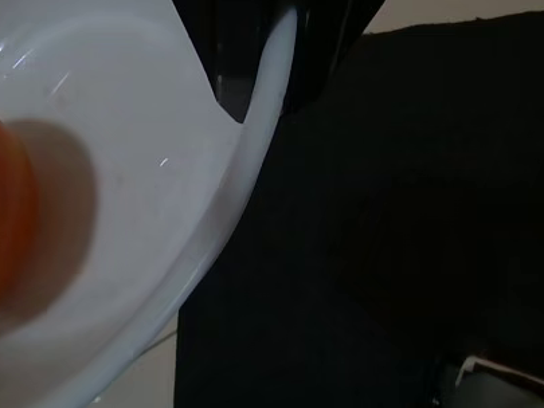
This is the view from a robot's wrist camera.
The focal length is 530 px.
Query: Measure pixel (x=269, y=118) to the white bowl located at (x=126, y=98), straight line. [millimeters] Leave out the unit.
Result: 77
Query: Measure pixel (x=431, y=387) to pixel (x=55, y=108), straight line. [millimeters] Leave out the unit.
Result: 405
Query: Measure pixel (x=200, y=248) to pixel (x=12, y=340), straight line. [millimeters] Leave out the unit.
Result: 75
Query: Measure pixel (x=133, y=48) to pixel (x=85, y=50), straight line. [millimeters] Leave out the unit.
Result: 17
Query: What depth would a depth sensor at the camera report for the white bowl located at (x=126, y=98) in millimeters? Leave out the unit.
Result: 139
